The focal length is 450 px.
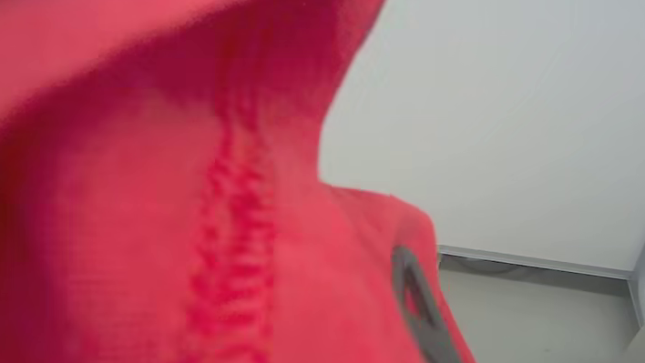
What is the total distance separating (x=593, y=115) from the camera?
0.554 meters

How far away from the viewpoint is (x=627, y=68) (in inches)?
20.12

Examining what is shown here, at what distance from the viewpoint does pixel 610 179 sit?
58.9 centimetres

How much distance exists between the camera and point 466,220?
0.719 meters

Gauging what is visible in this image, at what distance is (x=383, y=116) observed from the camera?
2.217 ft

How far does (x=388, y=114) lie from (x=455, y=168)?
133 mm

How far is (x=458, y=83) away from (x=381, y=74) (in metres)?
0.109

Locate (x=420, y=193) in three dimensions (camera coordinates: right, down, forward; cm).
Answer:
(16.0, 1.9, 72.1)

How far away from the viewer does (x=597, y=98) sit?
54.2cm

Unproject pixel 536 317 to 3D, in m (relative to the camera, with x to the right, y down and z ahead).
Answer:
(0.362, 0.231, 0.697)

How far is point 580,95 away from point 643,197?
188 mm

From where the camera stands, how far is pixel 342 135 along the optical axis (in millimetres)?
719

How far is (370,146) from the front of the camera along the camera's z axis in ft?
2.339

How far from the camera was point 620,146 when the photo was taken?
560 mm

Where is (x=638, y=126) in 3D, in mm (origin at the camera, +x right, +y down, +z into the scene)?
(410, -77, 538)
